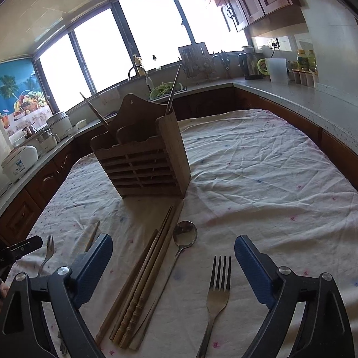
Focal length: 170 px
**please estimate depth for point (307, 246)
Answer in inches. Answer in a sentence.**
The distance between the camera and point (307, 246) comes out to 5.9in.

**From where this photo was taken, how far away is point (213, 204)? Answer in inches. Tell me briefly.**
The photo places point (213, 204) at a depth of 10.2in.

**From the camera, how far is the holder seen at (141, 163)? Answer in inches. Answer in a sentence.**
The holder seen at (141, 163) appears at a camera distance of 10.7in.

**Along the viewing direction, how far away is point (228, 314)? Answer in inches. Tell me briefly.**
The photo places point (228, 314) at a depth of 4.9in.

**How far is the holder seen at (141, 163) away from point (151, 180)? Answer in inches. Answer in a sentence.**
A straight line from the holder seen at (141, 163) to point (151, 180) would be 1.4in long.

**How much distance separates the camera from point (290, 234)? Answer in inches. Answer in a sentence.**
Seen from the camera, point (290, 234) lies at a depth of 6.7in.

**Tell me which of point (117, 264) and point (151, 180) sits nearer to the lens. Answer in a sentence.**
Comparing point (117, 264) and point (151, 180), the smaller distance from the camera belongs to point (117, 264).

